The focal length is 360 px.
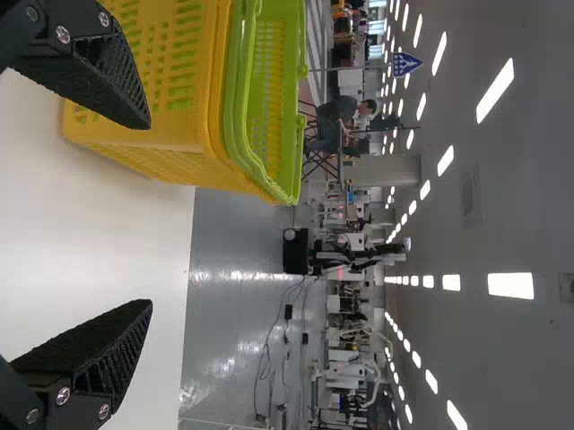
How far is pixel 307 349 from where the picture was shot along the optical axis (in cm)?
637.6

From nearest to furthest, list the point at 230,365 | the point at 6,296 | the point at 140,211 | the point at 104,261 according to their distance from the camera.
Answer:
1. the point at 6,296
2. the point at 104,261
3. the point at 140,211
4. the point at 230,365

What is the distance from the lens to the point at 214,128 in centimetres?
29.0

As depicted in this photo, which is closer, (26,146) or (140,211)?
(26,146)

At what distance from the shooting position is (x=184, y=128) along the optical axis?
0.990 ft

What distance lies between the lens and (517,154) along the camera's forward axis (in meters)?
3.848

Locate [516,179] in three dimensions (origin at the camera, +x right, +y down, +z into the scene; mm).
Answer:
(2502, -373, 3897)

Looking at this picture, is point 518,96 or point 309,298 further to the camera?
point 309,298

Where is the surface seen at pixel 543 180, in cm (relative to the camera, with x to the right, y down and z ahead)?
(241.0, -31.1, 333.6)

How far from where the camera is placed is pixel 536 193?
346.6 cm

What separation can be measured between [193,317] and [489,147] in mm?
4318

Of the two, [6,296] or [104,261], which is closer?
[6,296]

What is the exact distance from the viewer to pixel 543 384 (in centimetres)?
332.3

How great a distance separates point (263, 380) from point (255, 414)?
348 mm

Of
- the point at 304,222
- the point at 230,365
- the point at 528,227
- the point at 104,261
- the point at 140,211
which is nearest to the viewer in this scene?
the point at 104,261

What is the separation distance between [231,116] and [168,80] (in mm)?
84

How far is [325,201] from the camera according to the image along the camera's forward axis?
7.140 m

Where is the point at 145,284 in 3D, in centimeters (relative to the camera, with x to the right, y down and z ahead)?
(-20.9, 10.3, 50.8)

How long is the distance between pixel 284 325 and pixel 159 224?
4363 mm

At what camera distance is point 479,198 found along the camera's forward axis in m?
4.978

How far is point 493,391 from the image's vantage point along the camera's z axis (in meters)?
4.429

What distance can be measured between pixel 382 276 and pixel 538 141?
224.85 inches

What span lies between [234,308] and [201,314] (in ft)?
2.014
